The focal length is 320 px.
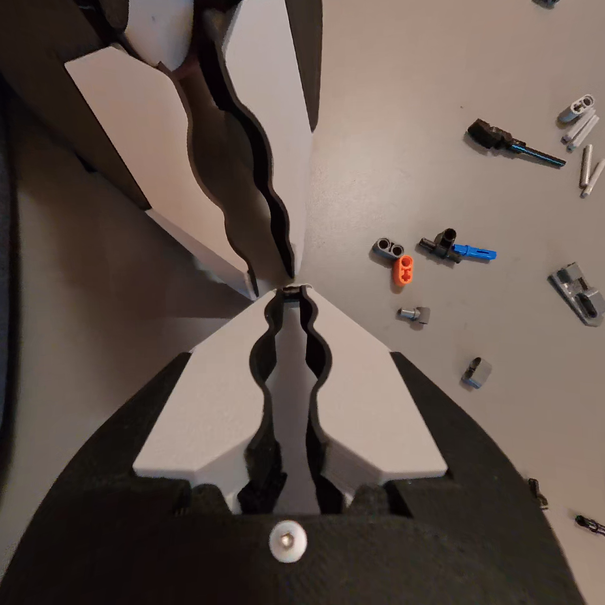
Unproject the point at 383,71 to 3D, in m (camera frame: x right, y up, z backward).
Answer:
(0.046, 0.130, -0.191)

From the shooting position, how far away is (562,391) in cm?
17.7

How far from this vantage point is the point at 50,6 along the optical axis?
8.0 centimetres

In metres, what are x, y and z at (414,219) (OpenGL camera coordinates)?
(0.062, 0.045, -0.182)

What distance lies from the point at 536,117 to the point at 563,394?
0.159 metres

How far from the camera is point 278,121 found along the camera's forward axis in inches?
4.64

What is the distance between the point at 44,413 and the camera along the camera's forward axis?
15.0 cm

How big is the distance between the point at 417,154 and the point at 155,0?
139 mm

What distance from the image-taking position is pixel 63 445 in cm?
14.8

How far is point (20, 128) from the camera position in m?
0.166

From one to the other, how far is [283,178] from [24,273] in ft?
0.459

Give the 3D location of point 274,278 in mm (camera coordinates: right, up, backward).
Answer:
(-15, 12, -170)

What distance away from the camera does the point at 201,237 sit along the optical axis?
12.3 cm

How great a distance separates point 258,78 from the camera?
10.9cm

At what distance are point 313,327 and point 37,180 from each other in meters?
0.168

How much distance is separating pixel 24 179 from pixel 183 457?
18.2cm

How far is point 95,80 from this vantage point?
90 mm

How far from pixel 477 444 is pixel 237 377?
58mm
